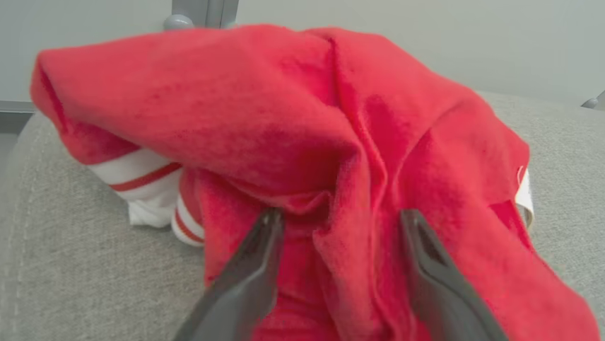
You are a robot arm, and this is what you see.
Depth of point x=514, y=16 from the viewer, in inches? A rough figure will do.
22 in.
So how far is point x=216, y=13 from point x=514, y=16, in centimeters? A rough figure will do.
46 cm.
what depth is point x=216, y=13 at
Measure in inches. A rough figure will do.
20 in.
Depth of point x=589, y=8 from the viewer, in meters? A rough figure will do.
0.57 m.
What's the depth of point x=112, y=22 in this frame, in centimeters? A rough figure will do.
47 cm.
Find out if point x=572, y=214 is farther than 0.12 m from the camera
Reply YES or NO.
YES.
